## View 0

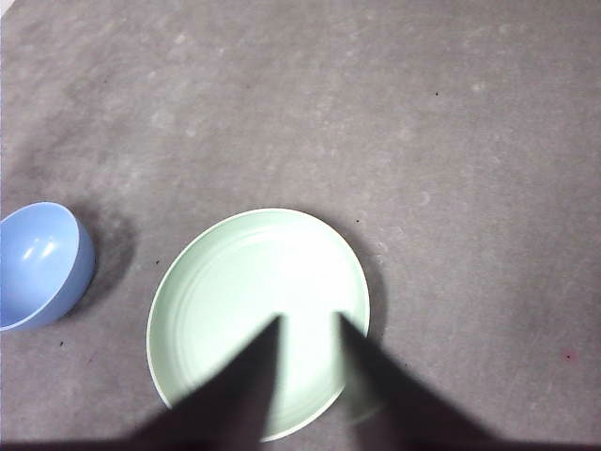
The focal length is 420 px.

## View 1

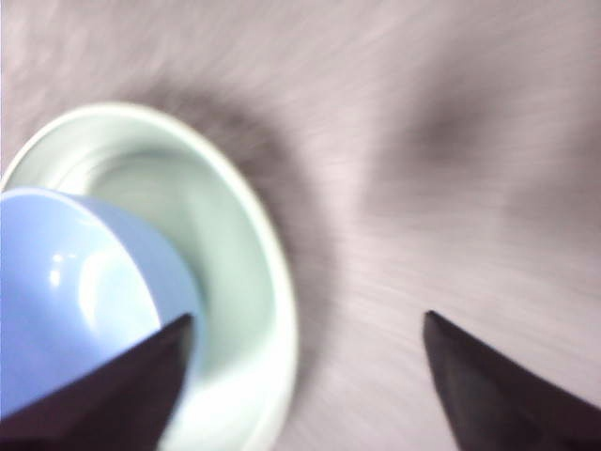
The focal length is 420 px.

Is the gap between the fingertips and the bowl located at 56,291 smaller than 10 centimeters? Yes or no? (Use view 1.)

No.

